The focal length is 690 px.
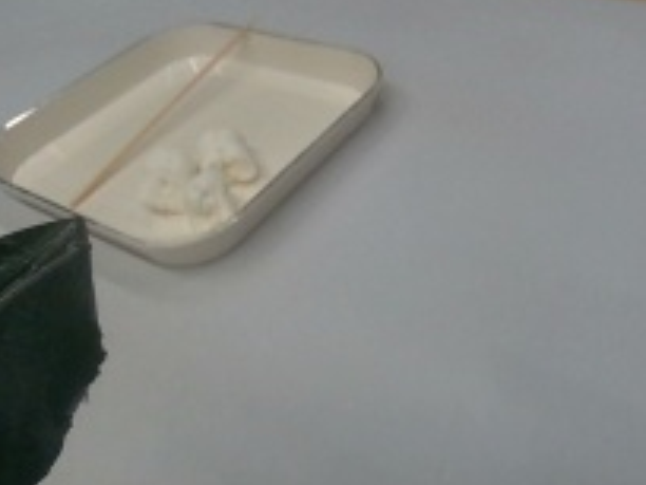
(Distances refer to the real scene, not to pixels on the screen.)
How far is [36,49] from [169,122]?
156 mm

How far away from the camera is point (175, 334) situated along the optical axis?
0.244m

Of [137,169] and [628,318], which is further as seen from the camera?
[137,169]

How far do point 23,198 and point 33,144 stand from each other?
1.93 inches

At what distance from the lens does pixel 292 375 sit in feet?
0.731

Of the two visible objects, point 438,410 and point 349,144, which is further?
point 349,144

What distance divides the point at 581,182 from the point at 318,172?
4.29 inches

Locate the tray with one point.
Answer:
(324,131)

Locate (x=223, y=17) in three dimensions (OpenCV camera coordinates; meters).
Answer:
(-0.063, -0.143, 0.433)

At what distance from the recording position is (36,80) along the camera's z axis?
406 mm

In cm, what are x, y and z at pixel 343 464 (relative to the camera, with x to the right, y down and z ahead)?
(0.6, 6.2, 19.7)

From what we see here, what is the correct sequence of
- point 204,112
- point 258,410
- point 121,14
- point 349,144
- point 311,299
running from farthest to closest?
point 121,14 → point 204,112 → point 349,144 → point 311,299 → point 258,410

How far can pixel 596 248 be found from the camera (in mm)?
240

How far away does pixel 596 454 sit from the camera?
187 mm

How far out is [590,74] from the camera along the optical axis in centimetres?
32.2

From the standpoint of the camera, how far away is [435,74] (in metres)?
0.344

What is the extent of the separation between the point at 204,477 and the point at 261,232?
0.102m

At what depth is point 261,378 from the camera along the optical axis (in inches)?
8.82
